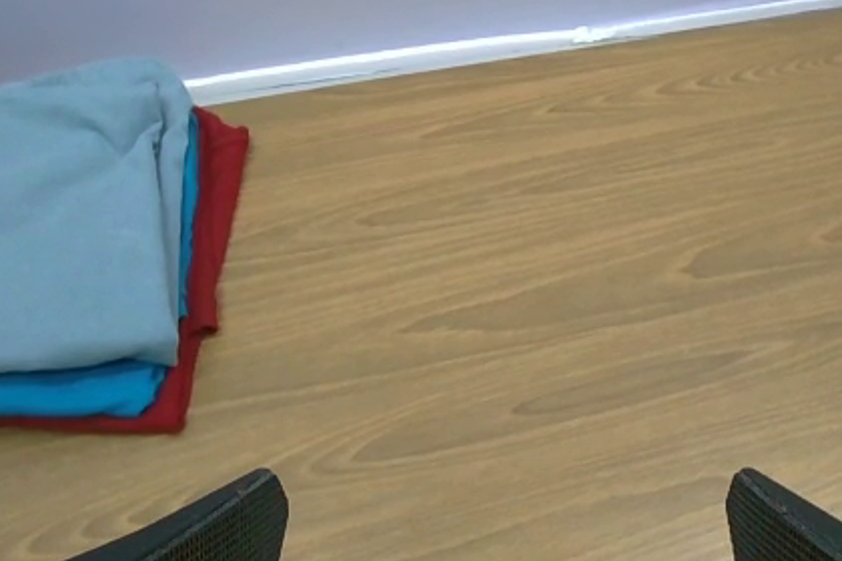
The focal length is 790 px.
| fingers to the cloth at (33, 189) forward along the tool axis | 29.4cm |
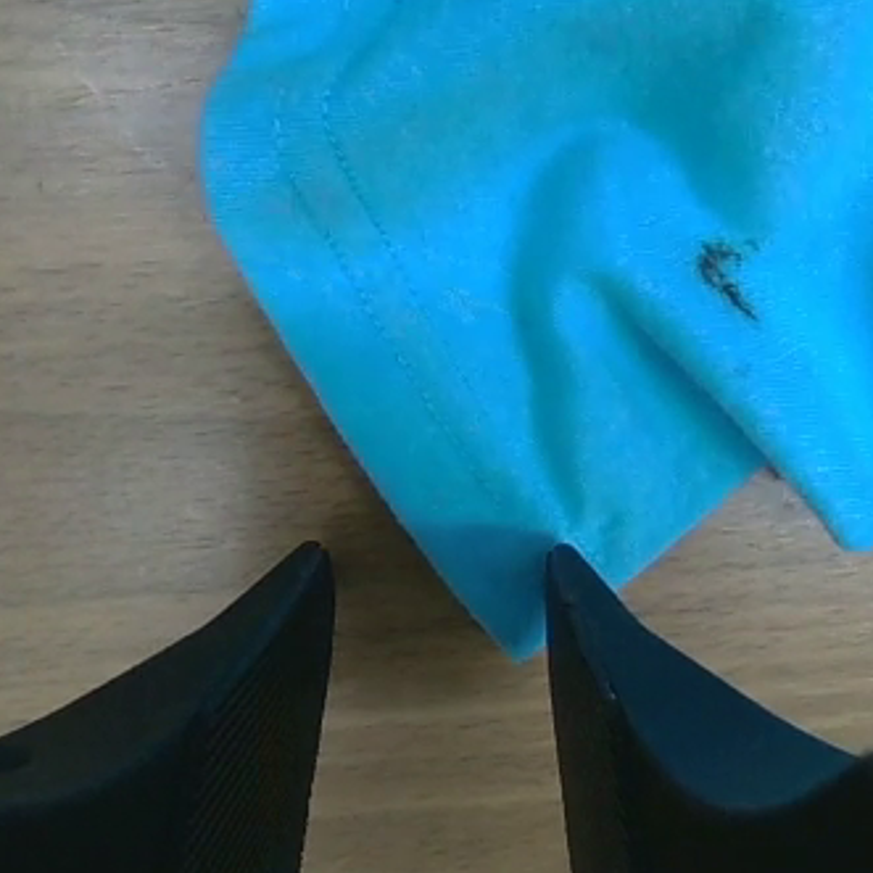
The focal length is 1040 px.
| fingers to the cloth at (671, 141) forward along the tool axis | 2.9cm |
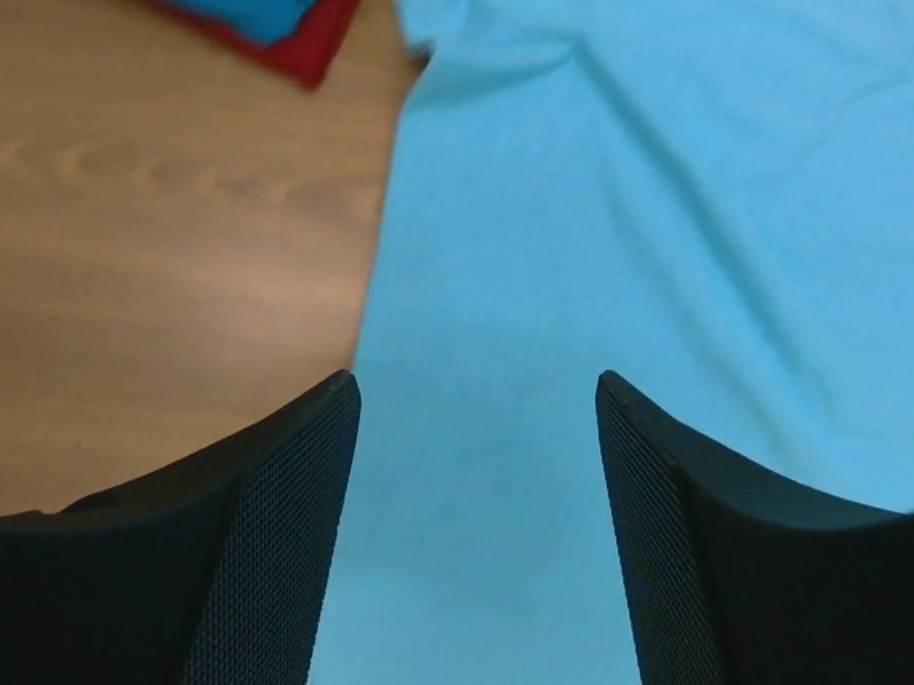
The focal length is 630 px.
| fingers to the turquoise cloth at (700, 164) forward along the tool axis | 14.6cm |
